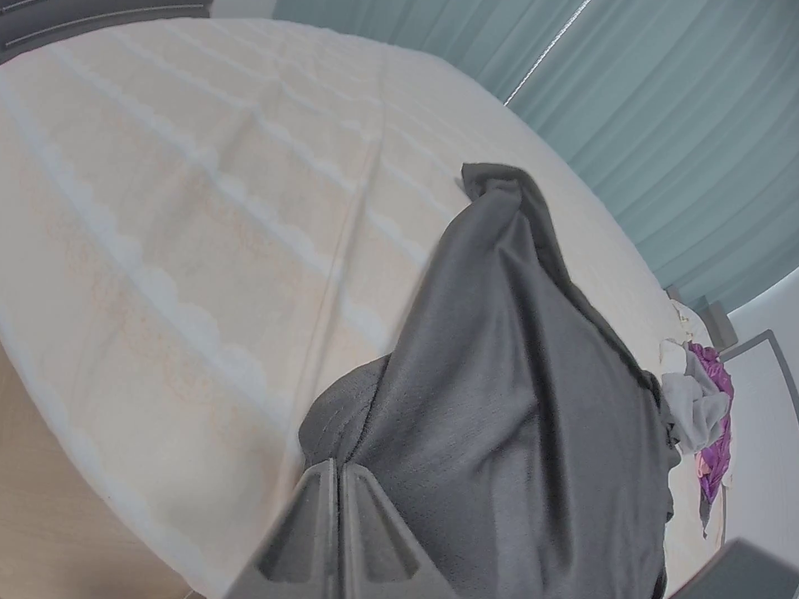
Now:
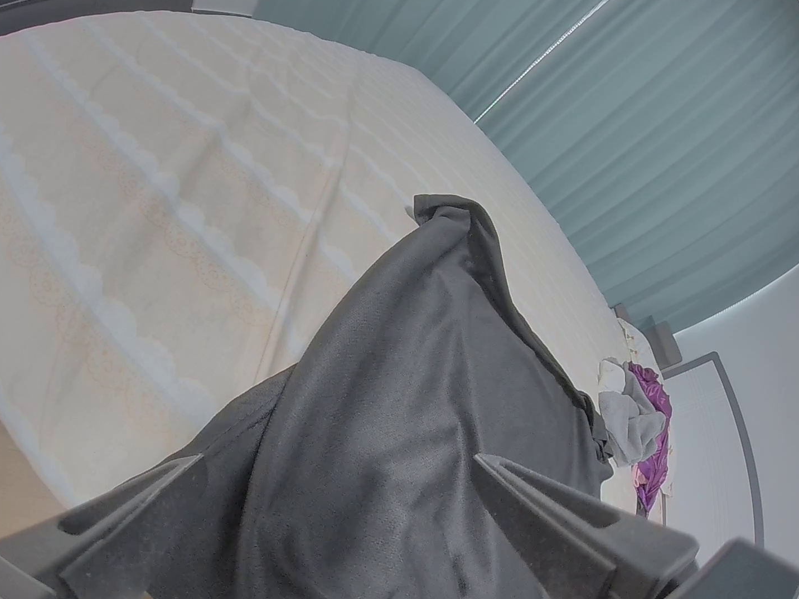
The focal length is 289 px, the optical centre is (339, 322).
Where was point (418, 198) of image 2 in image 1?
[466, 167]
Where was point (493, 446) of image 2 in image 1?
[567, 427]
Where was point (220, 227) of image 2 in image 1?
[263, 196]
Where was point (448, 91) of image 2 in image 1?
[474, 77]
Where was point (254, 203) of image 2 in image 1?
[296, 174]
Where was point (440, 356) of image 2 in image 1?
[504, 326]
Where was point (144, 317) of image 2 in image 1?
[186, 283]
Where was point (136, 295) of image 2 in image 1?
[177, 262]
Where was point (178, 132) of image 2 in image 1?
[213, 115]
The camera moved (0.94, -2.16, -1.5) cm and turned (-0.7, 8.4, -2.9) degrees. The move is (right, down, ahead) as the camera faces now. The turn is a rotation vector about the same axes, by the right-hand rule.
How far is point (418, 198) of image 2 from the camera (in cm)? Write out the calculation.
Same point in image 1: (466, 167)
Lens distortion: too large to triangulate
Depth ~ 28.6 cm
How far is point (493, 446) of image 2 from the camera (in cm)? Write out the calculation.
Same point in image 1: (567, 427)
Lens distortion: too large to triangulate
Depth ~ 21.7 cm
